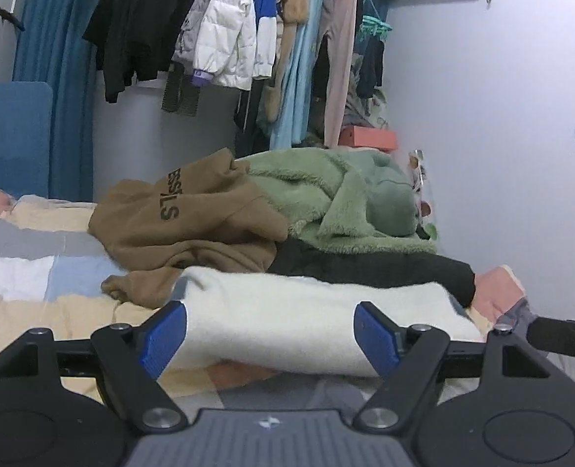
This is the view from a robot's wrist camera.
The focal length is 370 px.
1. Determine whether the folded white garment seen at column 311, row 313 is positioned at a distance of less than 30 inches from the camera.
Yes
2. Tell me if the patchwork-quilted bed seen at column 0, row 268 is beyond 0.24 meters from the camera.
Yes
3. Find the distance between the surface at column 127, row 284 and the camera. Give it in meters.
0.58
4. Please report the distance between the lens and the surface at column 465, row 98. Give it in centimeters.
197
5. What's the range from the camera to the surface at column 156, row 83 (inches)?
90
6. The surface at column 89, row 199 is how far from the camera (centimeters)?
231
